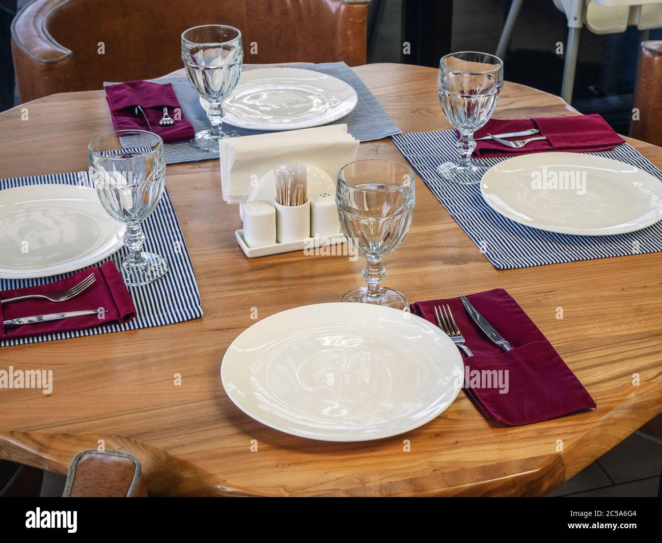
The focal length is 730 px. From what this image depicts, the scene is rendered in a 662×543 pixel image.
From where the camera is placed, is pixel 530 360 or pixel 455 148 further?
pixel 455 148

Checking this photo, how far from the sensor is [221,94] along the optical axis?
1277mm

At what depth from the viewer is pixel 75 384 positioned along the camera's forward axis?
0.77 m

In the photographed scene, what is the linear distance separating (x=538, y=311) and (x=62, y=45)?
1.42 meters

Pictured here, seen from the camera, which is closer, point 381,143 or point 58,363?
point 58,363

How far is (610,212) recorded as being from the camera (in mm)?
1073

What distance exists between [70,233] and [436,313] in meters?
0.52

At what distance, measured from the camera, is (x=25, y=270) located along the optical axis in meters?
0.93

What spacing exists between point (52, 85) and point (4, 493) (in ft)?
2.76

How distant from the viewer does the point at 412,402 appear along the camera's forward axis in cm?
72

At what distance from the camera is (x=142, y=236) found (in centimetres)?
97

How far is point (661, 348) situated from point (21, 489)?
113cm

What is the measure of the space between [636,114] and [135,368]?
1.21m

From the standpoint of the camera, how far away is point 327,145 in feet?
3.36

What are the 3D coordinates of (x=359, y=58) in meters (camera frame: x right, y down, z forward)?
(0.07, -0.54, 1.84)

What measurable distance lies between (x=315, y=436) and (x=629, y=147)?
889 mm

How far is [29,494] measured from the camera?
1380 millimetres

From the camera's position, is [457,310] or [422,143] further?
[422,143]

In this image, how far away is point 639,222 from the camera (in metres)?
1.04

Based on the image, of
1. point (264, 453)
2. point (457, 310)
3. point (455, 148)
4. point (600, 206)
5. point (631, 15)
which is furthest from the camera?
point (631, 15)

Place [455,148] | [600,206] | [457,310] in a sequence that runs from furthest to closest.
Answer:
[455,148], [600,206], [457,310]

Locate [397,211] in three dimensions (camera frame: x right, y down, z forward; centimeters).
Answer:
(8, -7, 84)

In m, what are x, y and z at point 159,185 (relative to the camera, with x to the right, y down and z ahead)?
(-0.22, -0.11, 0.94)
